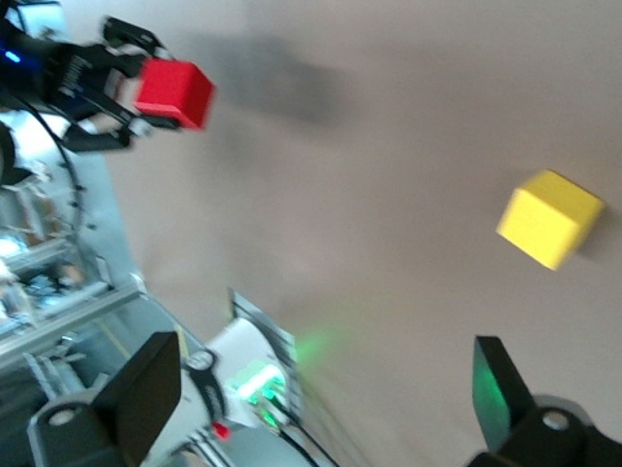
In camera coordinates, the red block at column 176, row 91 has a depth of 46.5 cm.
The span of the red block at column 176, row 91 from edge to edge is 6.7 cm.
